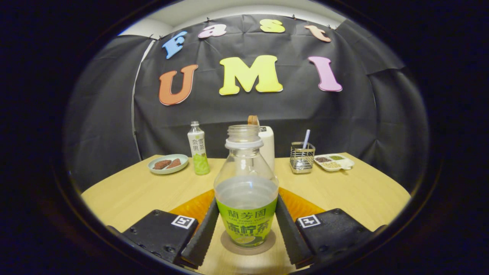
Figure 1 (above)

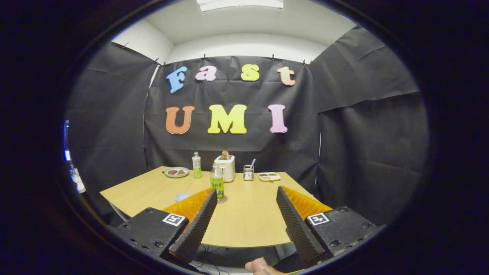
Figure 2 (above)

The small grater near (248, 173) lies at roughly 32.8 inches from the camera.
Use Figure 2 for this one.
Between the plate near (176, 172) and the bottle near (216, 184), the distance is 19.6 inches.
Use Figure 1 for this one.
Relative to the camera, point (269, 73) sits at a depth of 22.7 inches.
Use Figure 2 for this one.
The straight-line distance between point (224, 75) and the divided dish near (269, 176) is 46.0 inches.
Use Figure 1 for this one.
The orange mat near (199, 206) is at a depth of 3.6 inches.
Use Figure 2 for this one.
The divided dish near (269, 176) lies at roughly 33.0 inches from the camera.
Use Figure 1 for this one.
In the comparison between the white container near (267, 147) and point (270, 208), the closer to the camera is point (270, 208).
